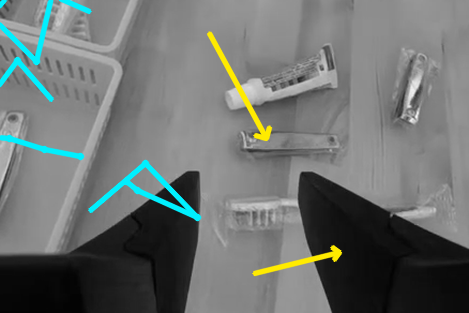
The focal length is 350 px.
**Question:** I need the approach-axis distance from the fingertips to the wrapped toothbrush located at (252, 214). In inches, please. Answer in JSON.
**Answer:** {"estimate_in": 4.1}

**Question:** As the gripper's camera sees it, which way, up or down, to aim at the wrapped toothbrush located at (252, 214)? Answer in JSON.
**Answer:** {"estimate": "down"}

